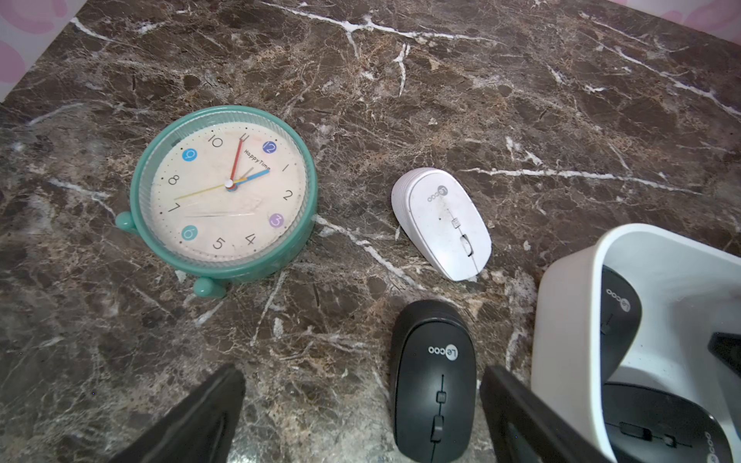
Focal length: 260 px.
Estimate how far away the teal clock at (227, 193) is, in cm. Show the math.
Real span ≈ 12.1 cm
Edge pixels: (168, 263), (287, 124)
Span in pixels = √((287 − 168)² + (263 − 124)²) = 183 px
Distance from the camera = focal length × real span / span in pixels = 260 × 12.1 / 183 = 17.2 cm
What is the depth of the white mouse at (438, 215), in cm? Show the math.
Real span ≈ 9.7 cm
Edge pixels: (408, 172), (478, 273)
Span in pixels = √((478 − 408)² + (273 − 172)²) = 123 px
Distance from the camera = focal length × real span / span in pixels = 260 × 9.7 / 123 = 20.5 cm
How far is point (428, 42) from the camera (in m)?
0.304
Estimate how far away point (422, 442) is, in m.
0.167
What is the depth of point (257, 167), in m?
0.198
